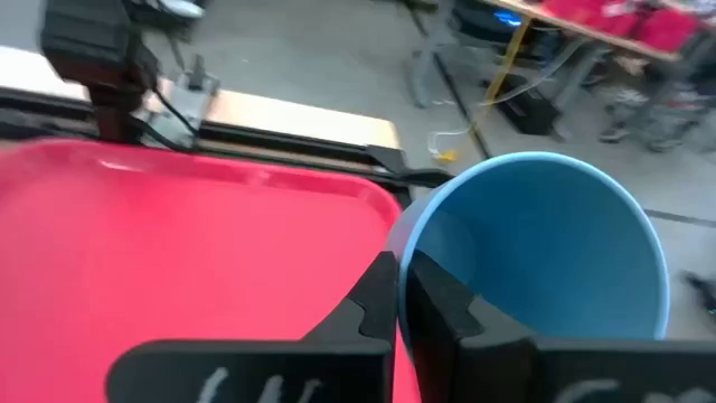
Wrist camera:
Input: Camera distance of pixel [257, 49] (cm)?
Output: 243.8
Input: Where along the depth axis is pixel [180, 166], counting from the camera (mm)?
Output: 438
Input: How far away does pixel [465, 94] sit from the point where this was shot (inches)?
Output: 109.4
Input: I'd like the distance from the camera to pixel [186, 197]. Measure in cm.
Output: 42.2
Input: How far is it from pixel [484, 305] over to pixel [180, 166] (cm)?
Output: 44.4
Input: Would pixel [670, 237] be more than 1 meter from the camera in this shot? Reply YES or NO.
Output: YES
